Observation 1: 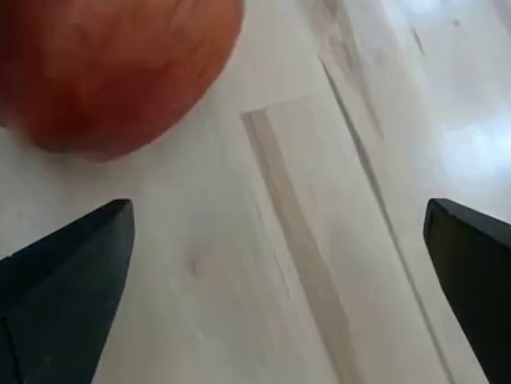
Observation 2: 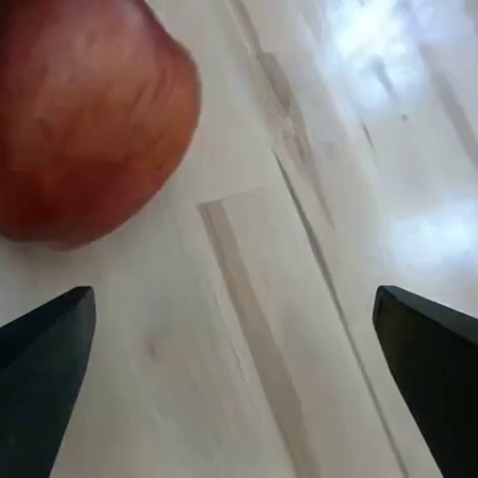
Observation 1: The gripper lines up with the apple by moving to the left.
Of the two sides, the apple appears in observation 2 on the left.
